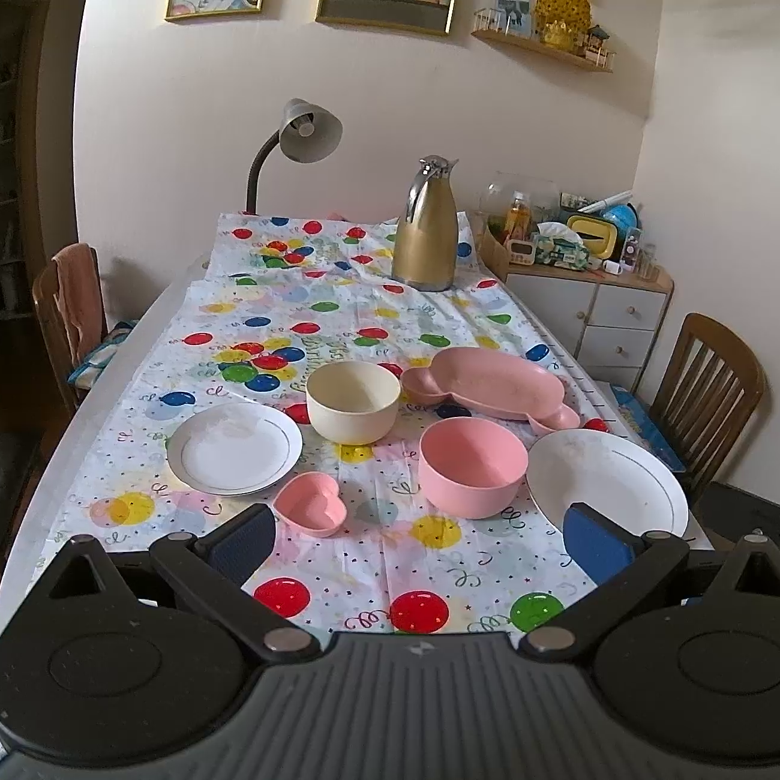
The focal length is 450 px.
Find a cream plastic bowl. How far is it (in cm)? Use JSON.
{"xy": [353, 399], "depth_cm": 58.2}
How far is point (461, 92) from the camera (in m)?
1.11
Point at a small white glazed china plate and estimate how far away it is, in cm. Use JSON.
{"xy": [233, 448], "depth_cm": 48.3}
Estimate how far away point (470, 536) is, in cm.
43.3
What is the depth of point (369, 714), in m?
0.04
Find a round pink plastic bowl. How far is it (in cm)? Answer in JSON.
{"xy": [473, 464], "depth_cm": 51.5}
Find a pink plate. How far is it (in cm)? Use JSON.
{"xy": [492, 383], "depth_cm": 67.3}
